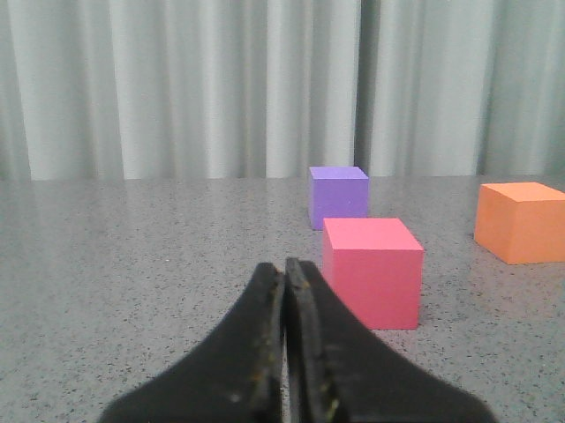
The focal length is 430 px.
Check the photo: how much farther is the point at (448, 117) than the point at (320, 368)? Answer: about 65.4 cm
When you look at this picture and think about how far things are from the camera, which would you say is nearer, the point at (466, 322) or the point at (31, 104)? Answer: the point at (466, 322)
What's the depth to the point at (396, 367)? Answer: about 6.9 cm
